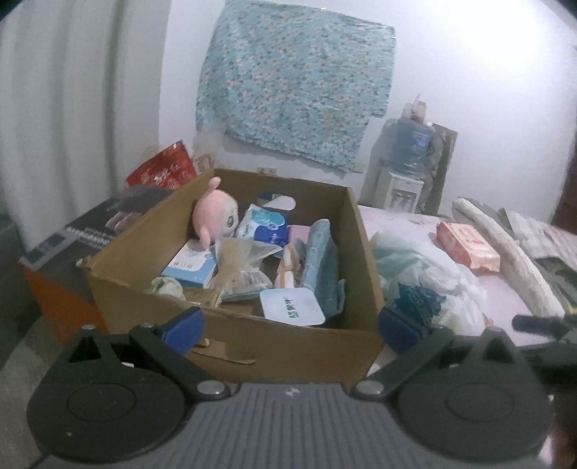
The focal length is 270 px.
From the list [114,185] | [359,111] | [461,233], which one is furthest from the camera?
[359,111]

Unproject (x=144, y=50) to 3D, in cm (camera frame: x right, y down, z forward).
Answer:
(-75.0, -98.7, 95.4)

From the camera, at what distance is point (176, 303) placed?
0.619 feet

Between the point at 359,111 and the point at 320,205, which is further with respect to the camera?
the point at 359,111

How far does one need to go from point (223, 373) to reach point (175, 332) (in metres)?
0.152

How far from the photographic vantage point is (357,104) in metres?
1.475

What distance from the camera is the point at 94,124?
95.9cm

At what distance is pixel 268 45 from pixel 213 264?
1561 millimetres

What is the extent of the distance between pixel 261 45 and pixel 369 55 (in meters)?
0.670

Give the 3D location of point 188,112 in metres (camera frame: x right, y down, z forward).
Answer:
(-0.642, -0.824, 1.454)

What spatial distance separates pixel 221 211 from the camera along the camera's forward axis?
1.306 ft

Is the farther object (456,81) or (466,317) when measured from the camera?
(456,81)

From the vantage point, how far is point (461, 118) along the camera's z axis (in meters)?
1.534

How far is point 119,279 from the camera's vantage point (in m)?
0.241

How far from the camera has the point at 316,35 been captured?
127.2 cm

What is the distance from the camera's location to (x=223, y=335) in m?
0.195

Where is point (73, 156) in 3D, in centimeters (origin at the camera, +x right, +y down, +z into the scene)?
(-103.1, -41.1, 91.3)

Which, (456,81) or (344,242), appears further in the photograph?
(456,81)

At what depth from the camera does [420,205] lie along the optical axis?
1.795 m

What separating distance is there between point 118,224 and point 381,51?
1684 millimetres

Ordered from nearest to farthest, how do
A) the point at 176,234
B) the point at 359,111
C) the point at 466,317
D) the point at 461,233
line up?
the point at 466,317 → the point at 176,234 → the point at 461,233 → the point at 359,111

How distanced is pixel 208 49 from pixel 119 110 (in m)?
0.693

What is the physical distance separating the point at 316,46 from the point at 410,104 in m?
0.725
